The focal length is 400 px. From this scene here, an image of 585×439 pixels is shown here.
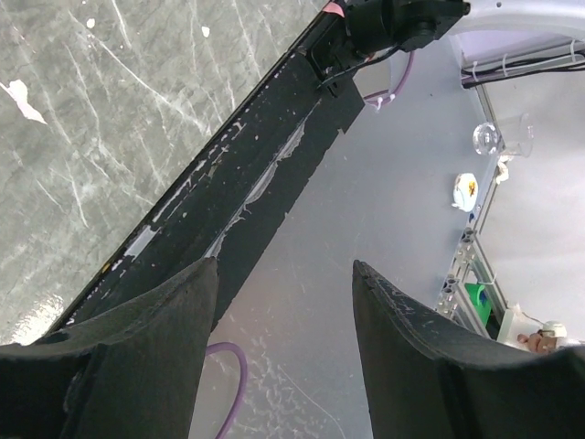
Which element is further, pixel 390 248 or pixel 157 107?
pixel 390 248

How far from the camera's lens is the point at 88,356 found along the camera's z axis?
2.40 inches

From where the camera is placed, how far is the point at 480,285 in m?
0.823

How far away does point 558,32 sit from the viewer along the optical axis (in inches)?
18.02

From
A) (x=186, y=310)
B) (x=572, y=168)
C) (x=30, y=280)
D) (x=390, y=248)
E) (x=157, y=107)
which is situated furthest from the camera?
(x=572, y=168)

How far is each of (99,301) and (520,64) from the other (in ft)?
2.522

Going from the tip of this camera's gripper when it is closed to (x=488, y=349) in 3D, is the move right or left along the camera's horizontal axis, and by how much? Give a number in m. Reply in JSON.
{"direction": "right", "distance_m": 0.037}

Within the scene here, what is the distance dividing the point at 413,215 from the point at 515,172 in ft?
1.920

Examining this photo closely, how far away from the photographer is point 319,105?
491 mm

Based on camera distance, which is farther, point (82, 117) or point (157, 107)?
point (157, 107)

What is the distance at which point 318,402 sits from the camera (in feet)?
1.647

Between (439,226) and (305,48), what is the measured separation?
0.411 metres

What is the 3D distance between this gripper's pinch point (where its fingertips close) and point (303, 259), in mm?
332

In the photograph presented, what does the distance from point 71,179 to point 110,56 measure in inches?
4.19

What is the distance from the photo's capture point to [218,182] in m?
0.395

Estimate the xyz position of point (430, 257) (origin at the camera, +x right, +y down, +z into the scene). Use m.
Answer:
(0.245, 0.067, 0.696)

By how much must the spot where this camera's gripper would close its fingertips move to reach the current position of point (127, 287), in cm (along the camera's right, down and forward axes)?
(-13.7, 4.0, 18.7)

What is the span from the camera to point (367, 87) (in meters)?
0.556

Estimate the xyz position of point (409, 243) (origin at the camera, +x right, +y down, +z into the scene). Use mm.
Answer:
(192, 40, 646)

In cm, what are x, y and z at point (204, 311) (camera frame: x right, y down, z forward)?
(-2.9, 3.0, 12.9)

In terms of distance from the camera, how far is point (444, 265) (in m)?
0.734

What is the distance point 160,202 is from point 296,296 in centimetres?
19.8

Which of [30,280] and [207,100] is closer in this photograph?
[30,280]

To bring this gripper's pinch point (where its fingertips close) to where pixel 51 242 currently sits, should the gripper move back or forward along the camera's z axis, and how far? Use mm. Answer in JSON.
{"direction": "forward", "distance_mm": 149}

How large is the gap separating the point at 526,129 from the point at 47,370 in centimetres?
96.7

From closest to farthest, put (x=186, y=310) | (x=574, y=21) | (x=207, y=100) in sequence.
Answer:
(x=186, y=310) < (x=207, y=100) < (x=574, y=21)

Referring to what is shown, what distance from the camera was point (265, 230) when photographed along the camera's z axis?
433 millimetres
